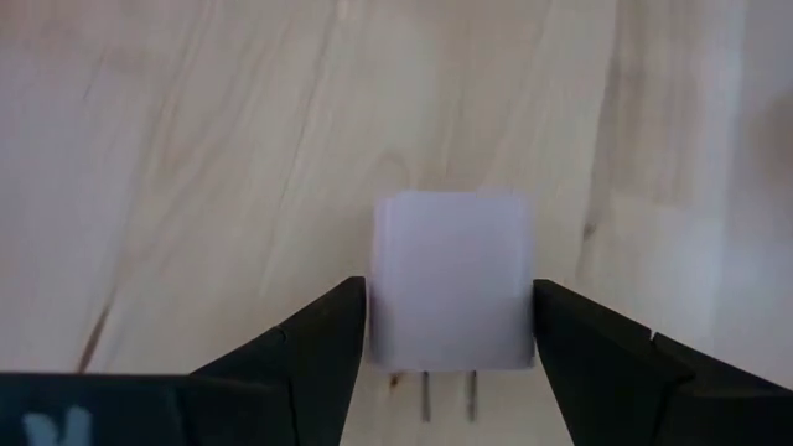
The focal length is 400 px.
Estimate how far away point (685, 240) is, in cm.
13.1
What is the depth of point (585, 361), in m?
0.077
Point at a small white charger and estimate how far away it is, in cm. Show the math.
Location: (451, 279)
Edges: (370, 306), (532, 304)
Size in pixels = sqrt((532 - 370)^2 + (306 - 304)^2) = 162 px
Actual size: about 3.8 cm
Distance = focal length * actual size / size in pixels = 400 * 3.8 / 162 = 9.4 cm
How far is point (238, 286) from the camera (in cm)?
11.9
